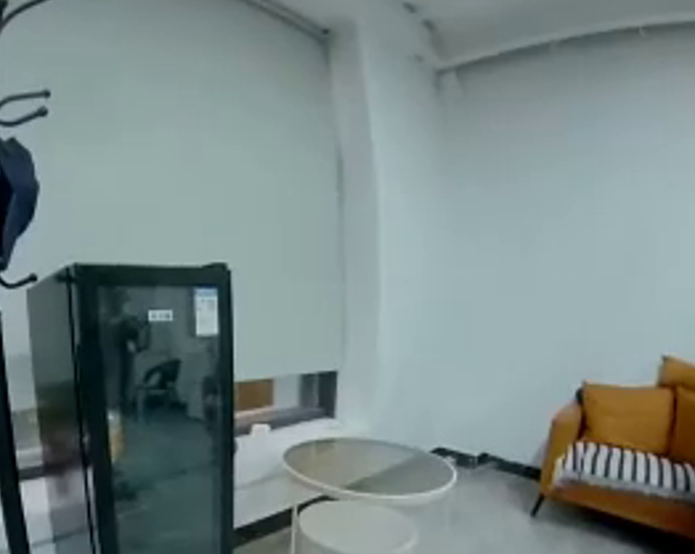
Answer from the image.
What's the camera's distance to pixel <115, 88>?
Approx. 136.6 cm.
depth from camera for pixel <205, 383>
Approx. 85.3 cm.
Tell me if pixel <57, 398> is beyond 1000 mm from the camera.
Nope.
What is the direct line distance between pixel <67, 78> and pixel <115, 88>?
Approx. 18.2 cm.
